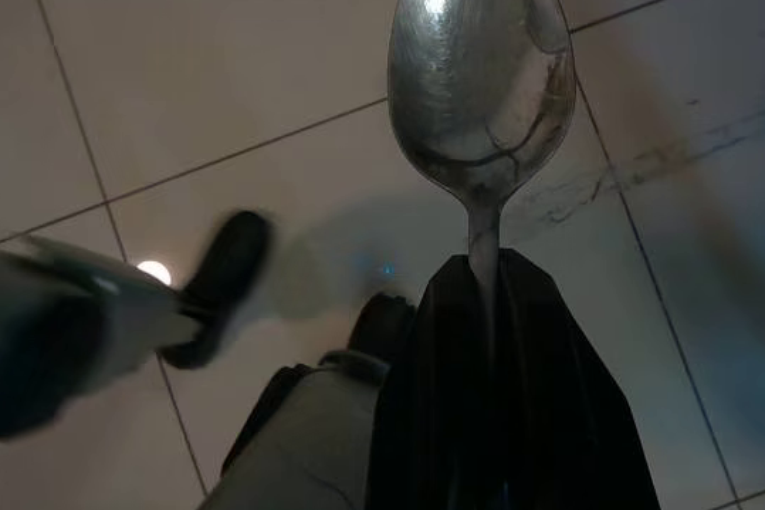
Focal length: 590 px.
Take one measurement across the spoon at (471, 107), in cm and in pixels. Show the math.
Actual size ≈ 4.1 cm
Edge pixels: (388, 107), (574, 107)
Apparent size = 574 - 388 = 186 px
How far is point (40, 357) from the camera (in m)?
0.331
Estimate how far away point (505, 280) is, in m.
0.090
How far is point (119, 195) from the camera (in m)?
0.713
